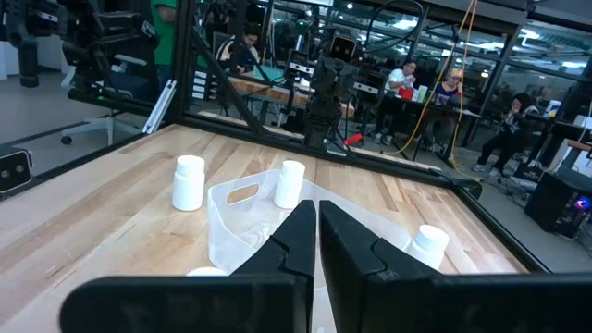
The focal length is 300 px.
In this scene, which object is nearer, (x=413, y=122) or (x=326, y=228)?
(x=326, y=228)

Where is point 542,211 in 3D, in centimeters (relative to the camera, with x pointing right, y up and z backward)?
(271.0, -50.6, -324.8)

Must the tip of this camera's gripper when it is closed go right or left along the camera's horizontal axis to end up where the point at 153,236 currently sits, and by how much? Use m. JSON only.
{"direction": "left", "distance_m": 0.180}

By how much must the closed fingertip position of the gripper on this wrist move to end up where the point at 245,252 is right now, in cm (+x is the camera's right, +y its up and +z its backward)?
(-5.5, -6.1, -16.8)

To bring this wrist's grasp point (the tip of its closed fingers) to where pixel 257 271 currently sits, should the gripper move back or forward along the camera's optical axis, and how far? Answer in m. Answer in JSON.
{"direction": "back", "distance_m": 0.049}

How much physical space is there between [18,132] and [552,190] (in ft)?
16.569

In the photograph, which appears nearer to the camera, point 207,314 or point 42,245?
point 207,314

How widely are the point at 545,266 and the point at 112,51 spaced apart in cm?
102.6

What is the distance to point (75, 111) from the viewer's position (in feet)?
10.110

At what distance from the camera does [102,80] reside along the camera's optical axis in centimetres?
79.8

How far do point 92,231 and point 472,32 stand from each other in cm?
532.0

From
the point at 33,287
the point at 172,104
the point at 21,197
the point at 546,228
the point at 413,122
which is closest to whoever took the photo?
the point at 33,287

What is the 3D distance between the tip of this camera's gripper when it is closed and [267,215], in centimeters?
35.9

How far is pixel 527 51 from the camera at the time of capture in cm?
438.8

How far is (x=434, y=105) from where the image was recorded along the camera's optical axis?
4100mm

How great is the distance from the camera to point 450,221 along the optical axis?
23.24 inches

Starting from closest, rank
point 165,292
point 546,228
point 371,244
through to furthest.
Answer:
point 165,292, point 371,244, point 546,228

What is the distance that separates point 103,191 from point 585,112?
17.383 ft

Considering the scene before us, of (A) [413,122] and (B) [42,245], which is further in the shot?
(A) [413,122]

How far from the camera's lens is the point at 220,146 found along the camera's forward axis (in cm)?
69.9

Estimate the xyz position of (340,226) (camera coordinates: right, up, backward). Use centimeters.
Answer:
(1.3, -1.7, -8.3)

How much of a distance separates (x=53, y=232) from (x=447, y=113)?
458.8cm

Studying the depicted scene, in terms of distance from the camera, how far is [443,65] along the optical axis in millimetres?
4131

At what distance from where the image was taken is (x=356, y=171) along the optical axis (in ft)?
2.421

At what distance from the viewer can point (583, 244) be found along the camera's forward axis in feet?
9.892

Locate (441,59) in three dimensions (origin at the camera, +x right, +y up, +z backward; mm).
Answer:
(2064, 1467, -4176)

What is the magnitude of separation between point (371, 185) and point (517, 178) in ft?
14.166
